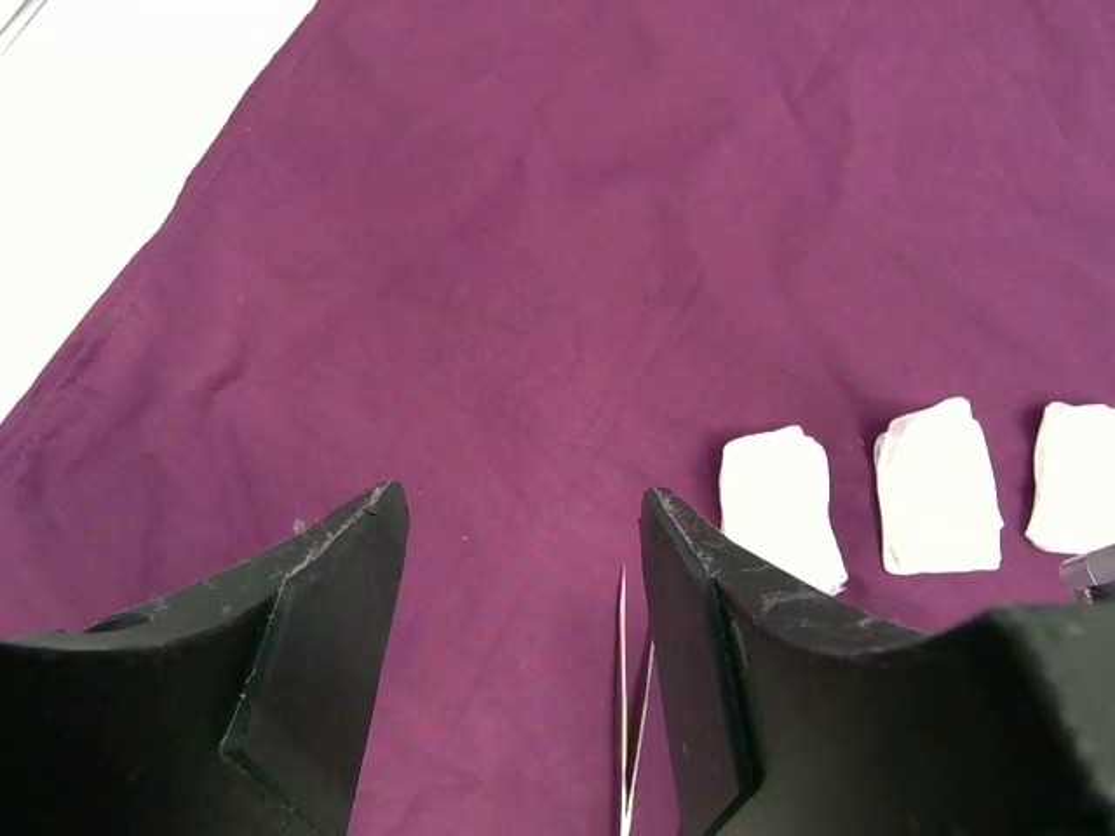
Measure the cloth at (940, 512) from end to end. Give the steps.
Real size ≈ 7.4 cm
Edges: (930, 408), (946, 571)
Size in pixels = √((946 - 930)² + (571 - 408)²) = 164 px
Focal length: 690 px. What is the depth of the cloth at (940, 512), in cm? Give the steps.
Distance from the camera = focal length · real size / size in pixels = 690 · 7.4 / 164 = 31.1 cm
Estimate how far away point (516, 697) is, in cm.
27.4
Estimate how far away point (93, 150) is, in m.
0.26
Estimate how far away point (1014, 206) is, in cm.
33.3
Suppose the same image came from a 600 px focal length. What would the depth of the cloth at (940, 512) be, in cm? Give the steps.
Distance from the camera = focal length · real size / size in pixels = 600 · 7.4 / 164 = 27.1 cm
